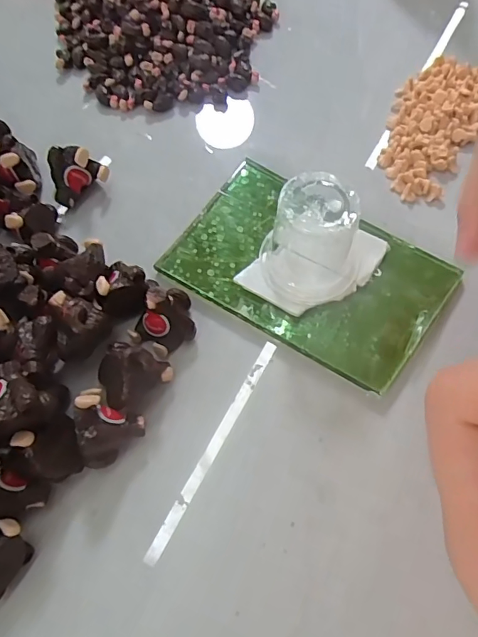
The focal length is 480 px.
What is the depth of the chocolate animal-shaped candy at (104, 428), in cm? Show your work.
Endpoints: (96, 387), (96, 469)
Actual size ≈ 2.7 cm
Apparent size = 469 − 387 = 82 px
Depth = focal length × actual size ÷ apparent size = 480 × 2.7 ÷ 82 = 15.8 cm
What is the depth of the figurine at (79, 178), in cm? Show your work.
Endpoints: (69, 145), (69, 209)
Actual size ≈ 2.8 cm
Apparent size = 209 − 145 = 64 px
Depth = focal length × actual size ÷ apparent size = 480 × 2.8 ÷ 64 = 21.0 cm
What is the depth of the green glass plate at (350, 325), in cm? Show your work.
Endpoints: (201, 210), (424, 335)
Actual size ≈ 10.3 cm
Apparent size = √((424 − 201)² + (335 − 210)²) = 256 px
Depth = focal length × actual size ÷ apparent size = 480 × 10.3 ÷ 256 = 19.3 cm
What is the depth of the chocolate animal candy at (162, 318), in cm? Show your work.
Endpoints: (185, 292), (156, 354)
Actual size ≈ 2.6 cm
Apparent size = √((185 − 156)² + (354 − 292)²) = 68 px
Depth = focal length × actual size ÷ apparent size = 480 × 2.6 ÷ 68 = 18.4 cm
